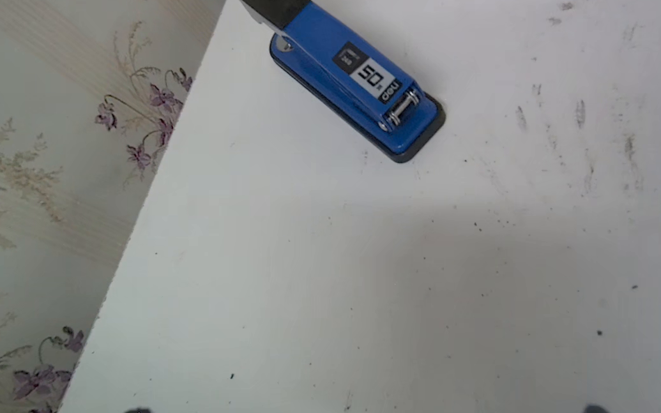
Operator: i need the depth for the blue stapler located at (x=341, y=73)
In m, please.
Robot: 0.208 m
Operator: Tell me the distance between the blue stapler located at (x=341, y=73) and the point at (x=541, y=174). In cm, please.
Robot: 10.3 cm
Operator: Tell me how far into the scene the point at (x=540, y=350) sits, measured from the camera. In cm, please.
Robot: 15.6 cm
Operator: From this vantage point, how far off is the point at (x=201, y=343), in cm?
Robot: 23.6 cm
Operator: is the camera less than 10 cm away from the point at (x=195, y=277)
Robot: no
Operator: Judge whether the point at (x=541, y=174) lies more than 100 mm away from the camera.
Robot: yes
